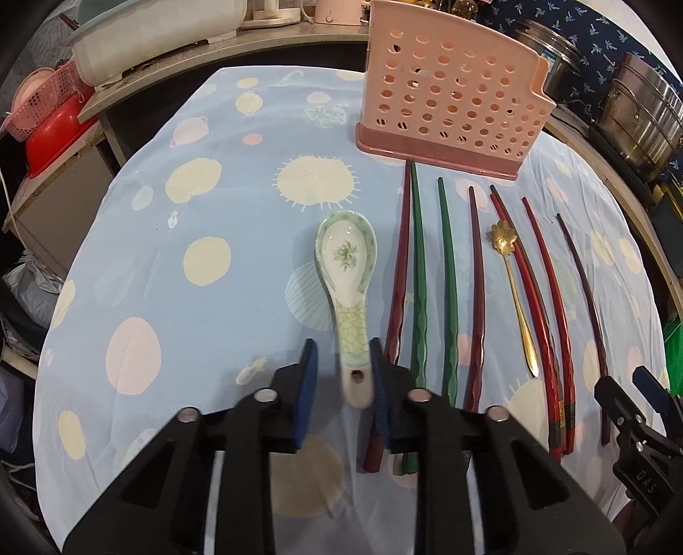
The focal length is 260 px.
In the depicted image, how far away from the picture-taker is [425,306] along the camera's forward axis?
151 millimetres

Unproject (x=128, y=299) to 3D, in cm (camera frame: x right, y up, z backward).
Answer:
(-14.4, -1.5, -13.3)

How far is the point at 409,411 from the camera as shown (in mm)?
74

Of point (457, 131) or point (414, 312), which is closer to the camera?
point (414, 312)

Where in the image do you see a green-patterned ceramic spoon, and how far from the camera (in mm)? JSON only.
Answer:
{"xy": [345, 255], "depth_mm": 158}

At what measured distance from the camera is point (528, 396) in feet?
0.409

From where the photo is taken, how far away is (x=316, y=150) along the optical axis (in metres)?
0.219

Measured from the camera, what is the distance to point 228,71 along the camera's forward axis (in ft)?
1.024

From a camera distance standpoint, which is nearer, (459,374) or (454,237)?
(459,374)

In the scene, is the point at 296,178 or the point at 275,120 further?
the point at 275,120

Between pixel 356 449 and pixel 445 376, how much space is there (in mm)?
62

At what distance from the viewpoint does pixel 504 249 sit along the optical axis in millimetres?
177

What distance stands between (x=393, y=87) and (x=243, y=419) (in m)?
0.233

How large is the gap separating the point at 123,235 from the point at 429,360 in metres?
0.241

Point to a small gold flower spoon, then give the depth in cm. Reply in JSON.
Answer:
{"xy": [512, 281], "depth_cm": 16.7}

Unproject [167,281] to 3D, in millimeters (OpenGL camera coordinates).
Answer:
(-113, -3, -143)

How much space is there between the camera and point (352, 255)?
6.25 inches

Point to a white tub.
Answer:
[141,46]

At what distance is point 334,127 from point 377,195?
11.2cm

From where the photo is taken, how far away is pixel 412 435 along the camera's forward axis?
0.065 meters
